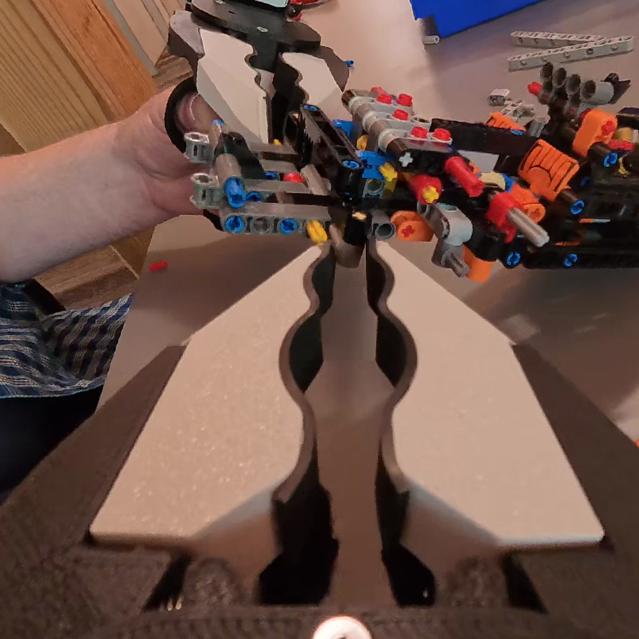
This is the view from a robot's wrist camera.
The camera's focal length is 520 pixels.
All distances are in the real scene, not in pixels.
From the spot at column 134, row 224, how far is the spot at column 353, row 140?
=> About 0.242 metres
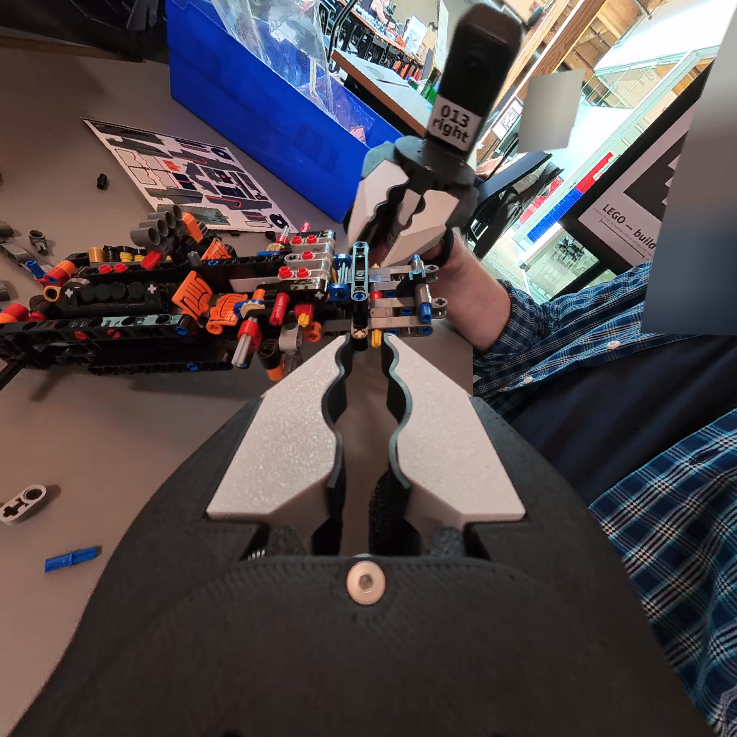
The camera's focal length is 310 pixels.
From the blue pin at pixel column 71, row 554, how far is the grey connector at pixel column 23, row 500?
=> About 0.030 metres
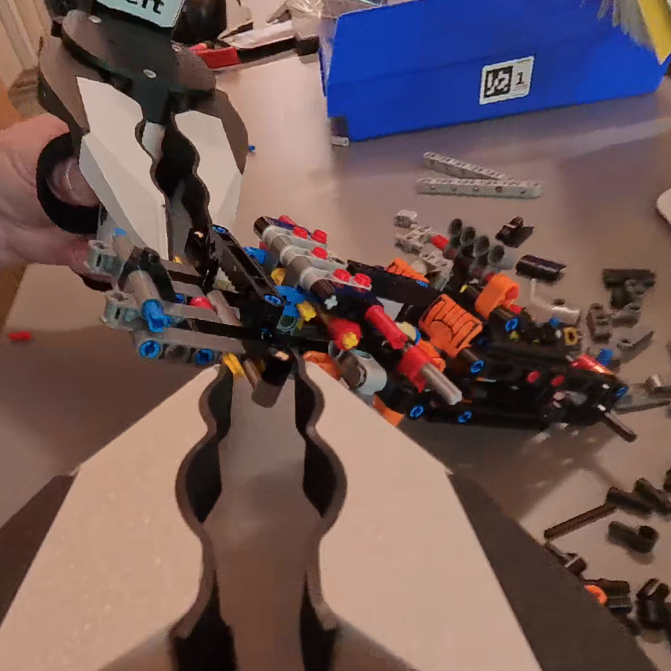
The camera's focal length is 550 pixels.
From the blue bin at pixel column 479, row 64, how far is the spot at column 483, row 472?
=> About 0.393 metres
